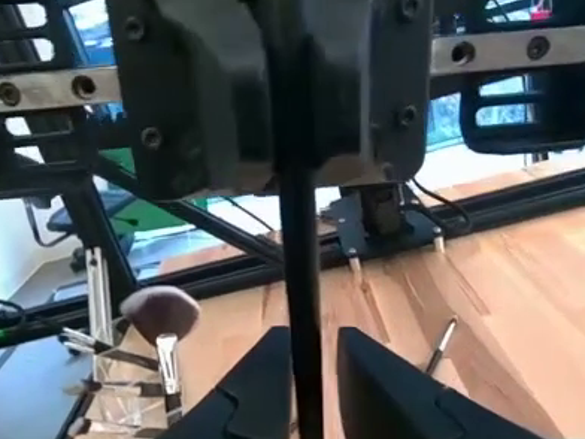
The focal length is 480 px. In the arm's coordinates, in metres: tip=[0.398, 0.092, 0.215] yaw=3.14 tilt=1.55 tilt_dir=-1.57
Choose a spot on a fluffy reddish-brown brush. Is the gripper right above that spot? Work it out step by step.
Fluffy reddish-brown brush: at (163, 312)
Going straight down, the gripper lands at: (321, 343)
Gap right in the picture: about -0.126 m
Gap up in the picture: about 0.232 m
Picture right, in the arm's axes = (cos(yaw), sin(yaw)) = (cos(3.14), sin(3.14)) = (-1.000, 0.002)
Picture up, in the arm's axes = (-sin(yaw), cos(yaw)) = (-0.002, -1.000)
Move = gap right * picture right + gap up * picture up = -0.126 * (-1.000, 0.002) + 0.232 * (-0.002, -1.000) = (0.126, -0.232) m
New position = tip + move = (0.398, 0.092) + (0.126, -0.232) = (0.524, -0.140) m
Length of the move = sqrt(0.126^2 + (-0.232)^2) = 0.264 m
Lined up (within 0.02 m)? 0.264 >= 0.02, so no
